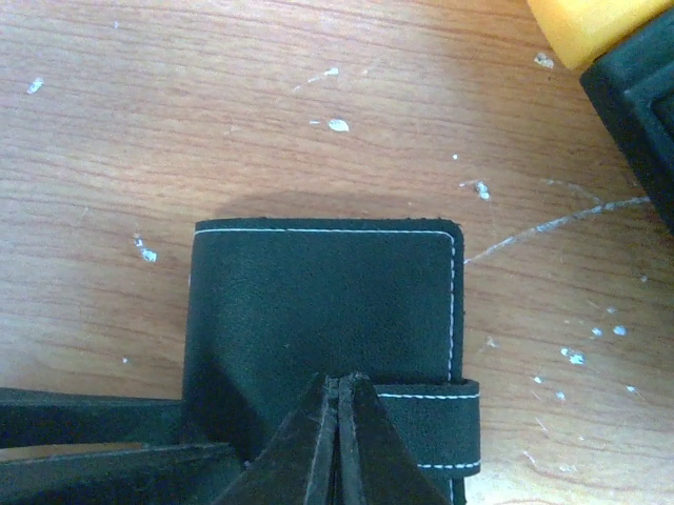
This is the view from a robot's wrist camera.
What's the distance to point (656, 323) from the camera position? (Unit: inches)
5 in
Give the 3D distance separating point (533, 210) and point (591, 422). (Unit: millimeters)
64 mm
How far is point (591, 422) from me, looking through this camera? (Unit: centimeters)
12 cm
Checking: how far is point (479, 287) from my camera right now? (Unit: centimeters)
12 cm
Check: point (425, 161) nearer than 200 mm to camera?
yes
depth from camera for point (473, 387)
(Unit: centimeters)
10 cm
